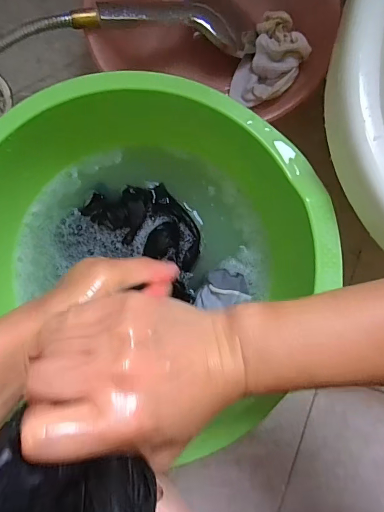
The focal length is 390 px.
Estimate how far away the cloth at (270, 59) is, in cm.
53.2
